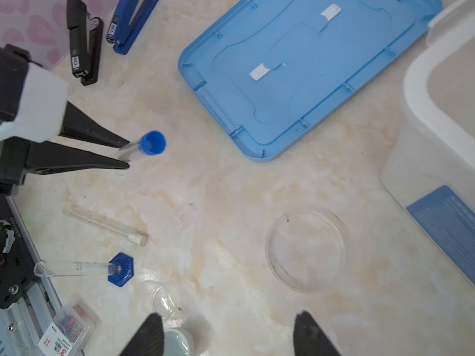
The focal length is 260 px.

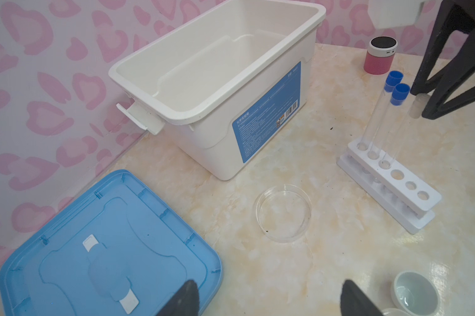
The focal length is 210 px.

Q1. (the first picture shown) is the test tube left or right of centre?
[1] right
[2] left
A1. [2] left

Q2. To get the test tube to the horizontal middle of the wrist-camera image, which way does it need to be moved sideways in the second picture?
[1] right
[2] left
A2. [2] left

